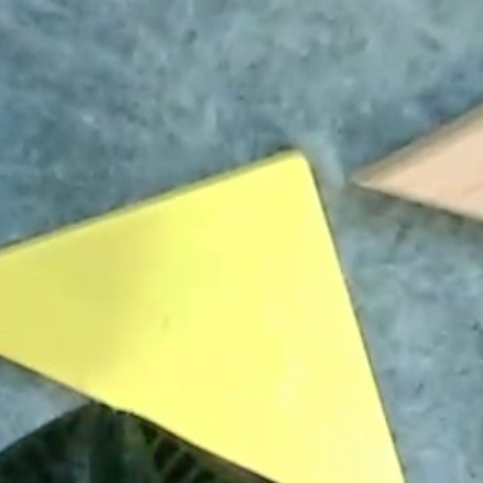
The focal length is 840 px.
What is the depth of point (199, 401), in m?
0.135
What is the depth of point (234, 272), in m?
0.130
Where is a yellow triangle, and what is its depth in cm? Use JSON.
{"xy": [193, 307], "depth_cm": 13.1}
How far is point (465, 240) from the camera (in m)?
0.138
